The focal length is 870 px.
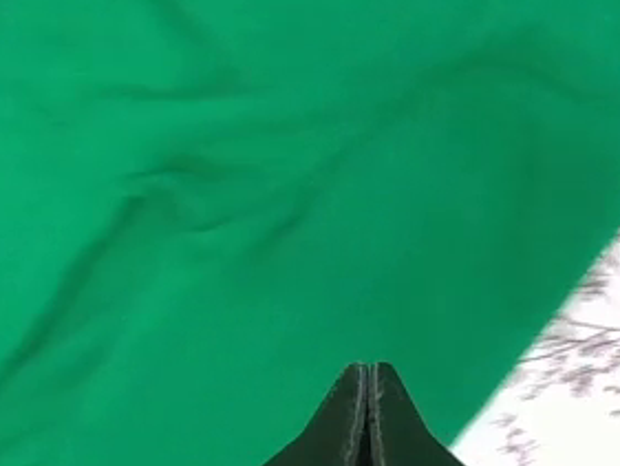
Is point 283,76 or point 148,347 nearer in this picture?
point 283,76

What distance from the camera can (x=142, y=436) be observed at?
0.268 meters

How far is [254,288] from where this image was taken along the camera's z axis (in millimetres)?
252

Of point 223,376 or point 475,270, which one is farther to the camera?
point 223,376

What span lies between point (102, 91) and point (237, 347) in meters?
0.084

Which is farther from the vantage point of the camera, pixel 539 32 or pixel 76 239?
pixel 76 239

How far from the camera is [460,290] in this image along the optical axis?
9.32 inches

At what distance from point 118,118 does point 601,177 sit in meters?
0.138

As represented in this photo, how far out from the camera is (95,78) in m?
0.257

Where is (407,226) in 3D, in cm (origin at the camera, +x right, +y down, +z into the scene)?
(2.7, -0.2, 23.7)

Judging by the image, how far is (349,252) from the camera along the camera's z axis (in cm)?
24.3

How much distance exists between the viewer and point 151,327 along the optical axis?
0.263 metres

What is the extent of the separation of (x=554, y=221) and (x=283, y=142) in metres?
0.077

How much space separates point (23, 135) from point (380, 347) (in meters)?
0.124

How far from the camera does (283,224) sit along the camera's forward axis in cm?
24.7

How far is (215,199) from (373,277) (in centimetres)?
5.1

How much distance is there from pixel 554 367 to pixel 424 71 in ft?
0.292

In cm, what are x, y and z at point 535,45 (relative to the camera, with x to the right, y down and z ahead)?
(5.8, -4.9, 22.3)

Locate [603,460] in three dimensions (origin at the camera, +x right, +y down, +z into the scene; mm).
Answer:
(83, 64, 236)

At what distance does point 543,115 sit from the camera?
22.5 cm

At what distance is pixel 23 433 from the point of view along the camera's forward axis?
280mm
